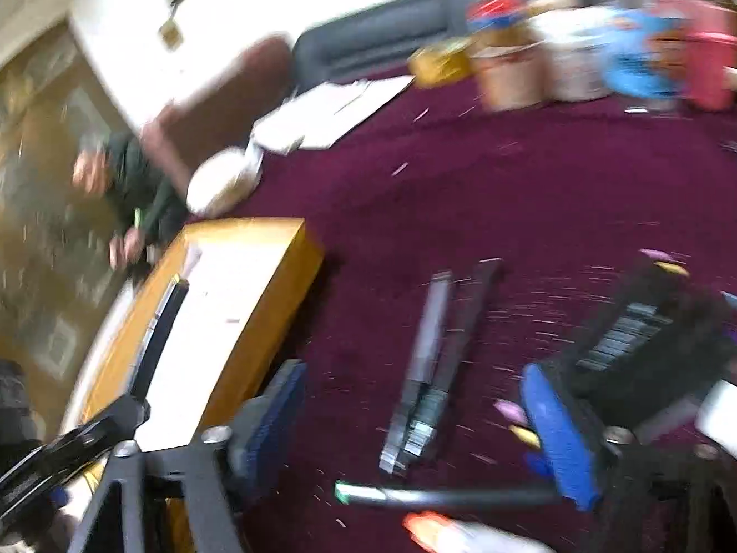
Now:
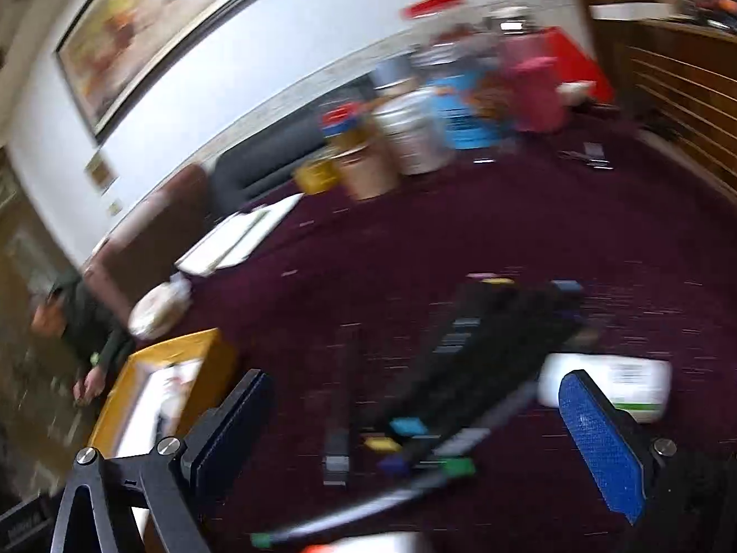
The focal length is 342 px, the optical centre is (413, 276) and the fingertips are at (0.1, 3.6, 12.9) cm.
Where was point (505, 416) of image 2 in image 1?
[659, 431]
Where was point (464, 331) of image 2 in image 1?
[637, 318]
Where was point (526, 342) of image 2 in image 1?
[694, 356]
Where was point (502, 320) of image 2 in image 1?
[675, 320]
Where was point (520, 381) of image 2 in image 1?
[679, 396]
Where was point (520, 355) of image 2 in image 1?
[690, 369]
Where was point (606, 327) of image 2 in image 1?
out of view
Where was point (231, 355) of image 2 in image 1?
[314, 257]
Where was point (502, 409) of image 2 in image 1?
[658, 422]
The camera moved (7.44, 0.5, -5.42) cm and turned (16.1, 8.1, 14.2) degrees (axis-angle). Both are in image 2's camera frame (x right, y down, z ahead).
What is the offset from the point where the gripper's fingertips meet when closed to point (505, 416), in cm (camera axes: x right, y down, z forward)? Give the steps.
Same point in image 1: (659, 431)
Lens distortion: too large to triangulate
Depth by eye ≈ 17.0 cm
Right of the camera ≈ 5.0 cm
Down from the camera ≈ 7.6 cm
Offset = (right, down, depth) - fingertips = (5.0, 7.6, 17.0) - (0.1, 3.6, 12.9) = (4.9, 4.0, 4.1) cm
Is that point where the fingertips would close? no
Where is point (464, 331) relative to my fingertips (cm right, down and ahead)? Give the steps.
Same point in image 1: (637, 318)
Lens distortion: too large to triangulate
Depth by eye ≈ 22.1 cm
Right of the camera = (x - centre x) × depth / focal length = (464 - 413) × 22.1 / 342 = 3.3 cm
Down from the camera = (y - centre y) × depth / focal length = (331 - 276) × 22.1 / 342 = 3.6 cm
Offset = (right, down, depth) - fingertips = (3.3, 3.6, 22.1) - (0.1, 3.6, 12.9) = (3.2, 0.0, 9.2) cm
Is that point where the fingertips would close? no
